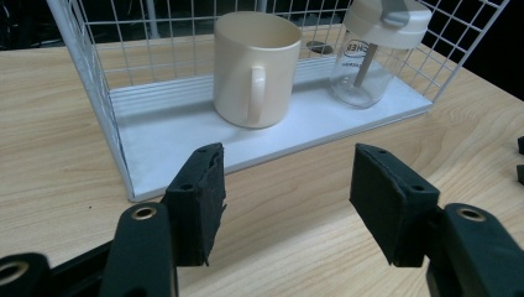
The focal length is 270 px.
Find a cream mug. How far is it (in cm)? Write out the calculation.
Pixel: (257, 37)
Opposite edges: (214, 64), (293, 75)
Apparent span = √((293 - 214)² + (75 - 64)²) = 80 px
Actual span ≈ 7.4 cm
Depth = focal length · actual span / apparent span = 270 · 7.4 / 80 = 25.0 cm
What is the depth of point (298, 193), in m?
0.257
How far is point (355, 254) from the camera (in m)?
0.223
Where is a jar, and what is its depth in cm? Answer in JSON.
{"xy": [386, 29], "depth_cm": 25.6}
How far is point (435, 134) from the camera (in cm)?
35.2
